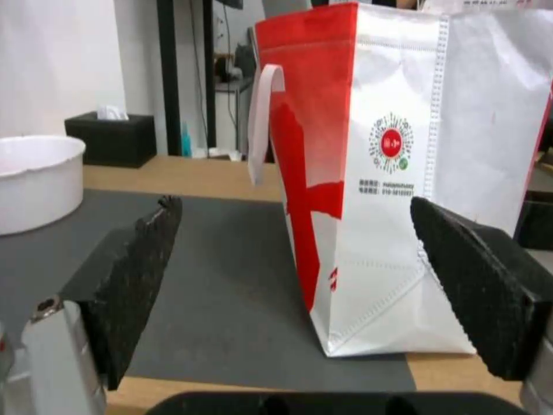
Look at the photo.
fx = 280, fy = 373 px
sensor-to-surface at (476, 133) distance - 27.7 cm
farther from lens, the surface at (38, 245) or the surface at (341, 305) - The surface at (38, 245)
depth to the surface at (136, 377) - 32.3 cm
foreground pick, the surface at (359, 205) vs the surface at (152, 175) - The surface at (359, 205)
